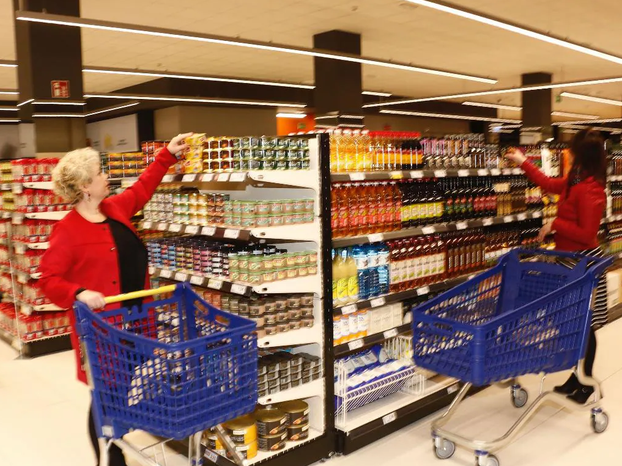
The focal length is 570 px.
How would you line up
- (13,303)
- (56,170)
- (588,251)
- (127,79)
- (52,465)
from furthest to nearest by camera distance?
(127,79), (13,303), (588,251), (52,465), (56,170)

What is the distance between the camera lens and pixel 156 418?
7.06 feet

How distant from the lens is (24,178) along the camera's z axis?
5.32 meters

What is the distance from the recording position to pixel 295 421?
3.24 metres

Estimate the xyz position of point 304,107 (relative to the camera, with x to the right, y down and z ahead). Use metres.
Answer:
(-0.19, -3.77, 17.15)

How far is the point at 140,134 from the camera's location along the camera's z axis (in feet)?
52.3

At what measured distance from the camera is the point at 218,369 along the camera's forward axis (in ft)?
7.25

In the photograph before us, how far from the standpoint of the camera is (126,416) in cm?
222

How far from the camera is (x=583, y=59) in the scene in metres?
13.4

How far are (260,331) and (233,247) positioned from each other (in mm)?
524

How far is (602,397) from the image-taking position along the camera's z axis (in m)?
3.86

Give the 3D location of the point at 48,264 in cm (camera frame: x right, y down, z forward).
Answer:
(-120, 15, 255)

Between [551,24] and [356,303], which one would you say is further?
[551,24]

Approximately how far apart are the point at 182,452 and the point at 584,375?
245 cm

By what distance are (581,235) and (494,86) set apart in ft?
47.1

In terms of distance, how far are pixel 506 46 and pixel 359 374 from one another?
9781 millimetres

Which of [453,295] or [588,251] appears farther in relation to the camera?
[588,251]

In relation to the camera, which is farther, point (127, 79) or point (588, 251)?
point (127, 79)

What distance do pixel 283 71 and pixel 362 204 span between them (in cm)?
1073

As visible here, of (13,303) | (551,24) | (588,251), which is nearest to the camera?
(588,251)

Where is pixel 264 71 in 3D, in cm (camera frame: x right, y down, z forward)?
(-110, -383, 1347)

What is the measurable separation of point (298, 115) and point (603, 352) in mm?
14226

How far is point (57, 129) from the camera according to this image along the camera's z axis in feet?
22.7
